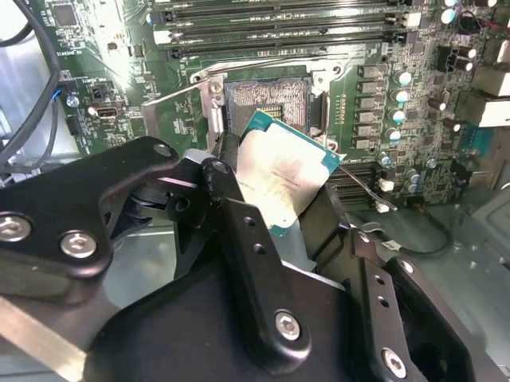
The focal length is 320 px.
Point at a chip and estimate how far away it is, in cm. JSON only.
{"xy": [64, 15], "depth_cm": 19.0}
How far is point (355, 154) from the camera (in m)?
0.244
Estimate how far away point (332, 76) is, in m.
0.212
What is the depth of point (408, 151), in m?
0.245
